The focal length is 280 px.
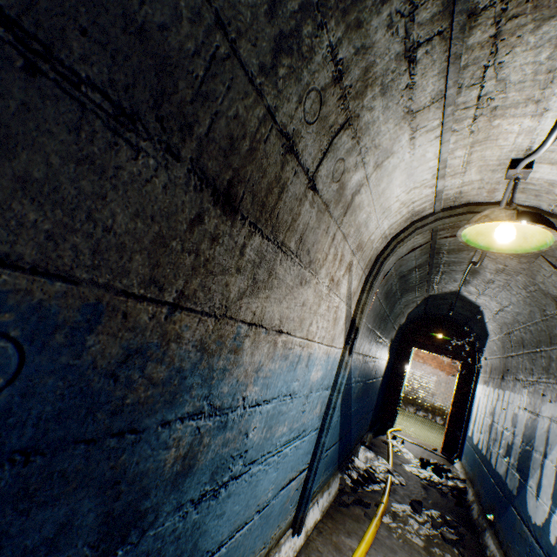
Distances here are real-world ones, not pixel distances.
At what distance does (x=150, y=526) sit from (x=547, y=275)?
11.2ft

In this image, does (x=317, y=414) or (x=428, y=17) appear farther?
(x=317, y=414)

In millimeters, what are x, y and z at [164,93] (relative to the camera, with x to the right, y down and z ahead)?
(-245, -395, 595)

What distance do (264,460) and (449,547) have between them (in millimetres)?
2841

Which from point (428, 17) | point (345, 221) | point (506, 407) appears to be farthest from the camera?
point (506, 407)

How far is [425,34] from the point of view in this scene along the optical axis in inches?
43.1

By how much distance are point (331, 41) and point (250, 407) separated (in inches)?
55.9

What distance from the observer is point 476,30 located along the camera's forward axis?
1.12 metres

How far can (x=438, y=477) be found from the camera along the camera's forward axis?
4586 millimetres

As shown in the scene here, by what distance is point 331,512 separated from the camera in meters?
2.84

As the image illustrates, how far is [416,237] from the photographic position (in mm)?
2744

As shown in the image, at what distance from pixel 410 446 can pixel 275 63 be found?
24.5 feet

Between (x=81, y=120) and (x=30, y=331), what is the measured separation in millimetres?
376

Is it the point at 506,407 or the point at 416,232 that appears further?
the point at 506,407

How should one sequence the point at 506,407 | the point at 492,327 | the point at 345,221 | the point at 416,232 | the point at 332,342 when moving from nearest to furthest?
the point at 345,221 → the point at 332,342 → the point at 416,232 → the point at 506,407 → the point at 492,327

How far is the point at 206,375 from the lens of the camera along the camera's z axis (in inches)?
36.1

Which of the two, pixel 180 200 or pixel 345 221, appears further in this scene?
pixel 345 221

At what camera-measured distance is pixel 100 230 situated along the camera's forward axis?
1.79ft

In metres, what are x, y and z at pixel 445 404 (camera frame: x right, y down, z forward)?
(6.22, 4.70, 10.40)

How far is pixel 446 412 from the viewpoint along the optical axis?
10320 millimetres

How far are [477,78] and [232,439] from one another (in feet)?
6.43

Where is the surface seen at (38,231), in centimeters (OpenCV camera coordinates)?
(-40, -8, 47)

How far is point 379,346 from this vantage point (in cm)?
437
